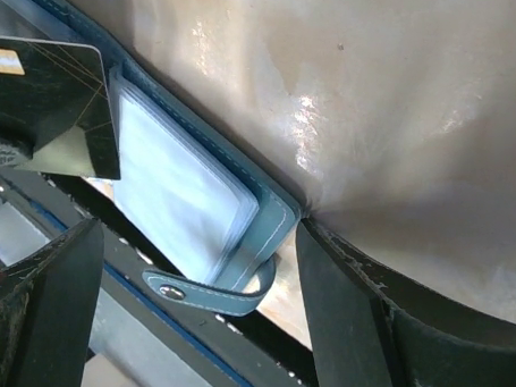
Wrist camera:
To move the dark VIP card at column 24, row 84 farther from the frame's centre, would a left or right pan of the camera help?
Right.

Sorting detections by x ascending, would the dark VIP card at column 24, row 84 come after or before an object sitting exactly at the image centre?
Before.

